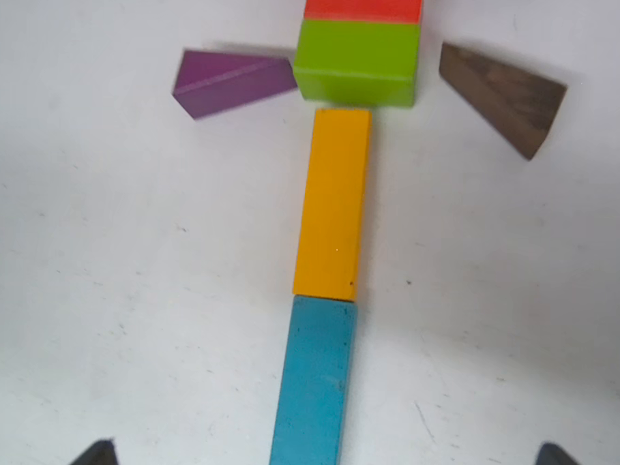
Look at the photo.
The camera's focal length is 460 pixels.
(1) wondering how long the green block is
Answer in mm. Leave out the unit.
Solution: 61
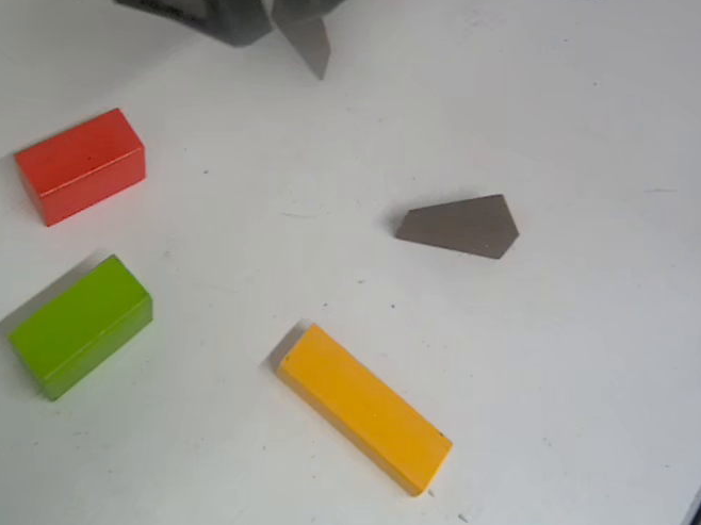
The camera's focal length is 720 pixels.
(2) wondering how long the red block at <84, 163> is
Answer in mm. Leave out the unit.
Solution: 60
